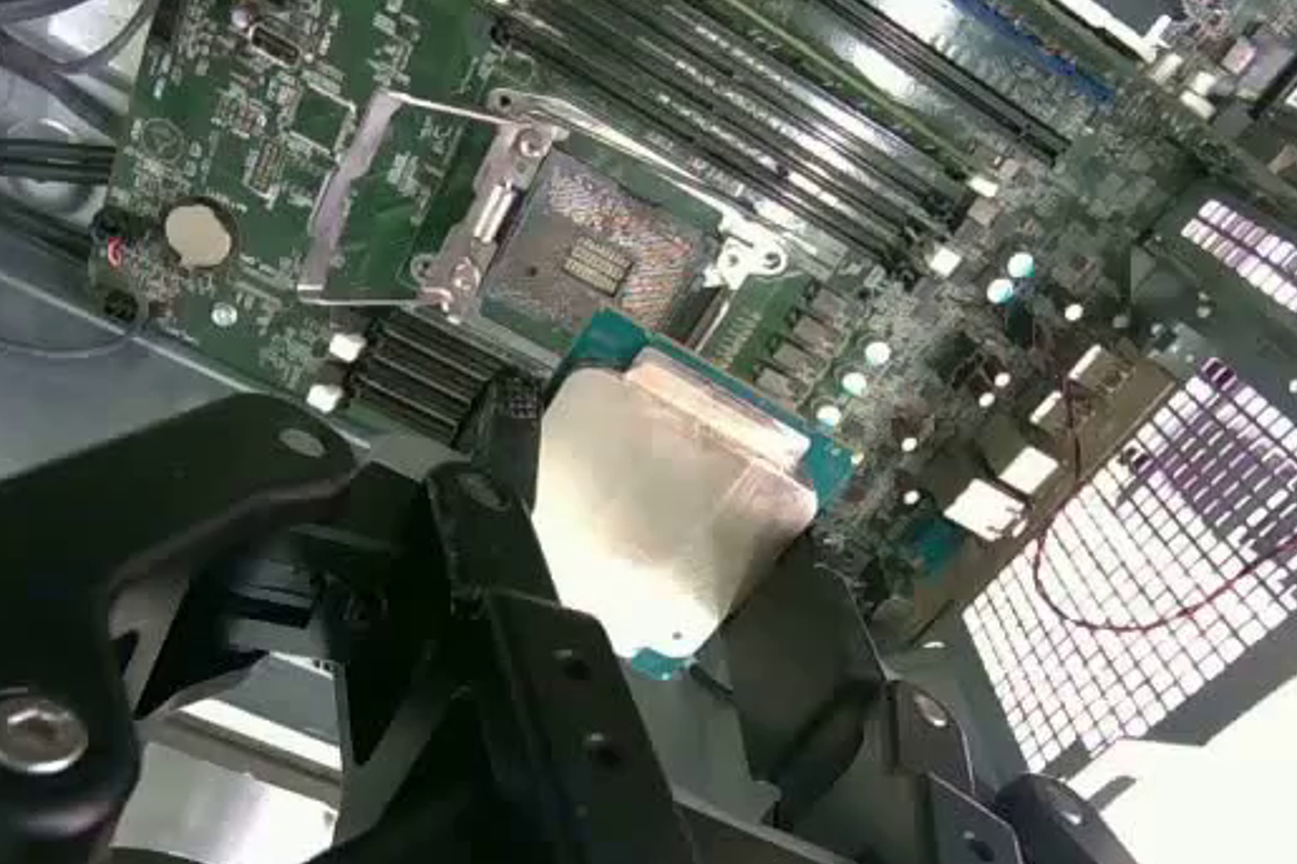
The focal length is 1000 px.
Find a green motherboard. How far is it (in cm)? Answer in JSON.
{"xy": [875, 180], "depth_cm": 29.6}
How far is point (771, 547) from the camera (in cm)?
14.6
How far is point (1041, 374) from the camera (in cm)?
32.8
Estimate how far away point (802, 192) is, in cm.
29.9
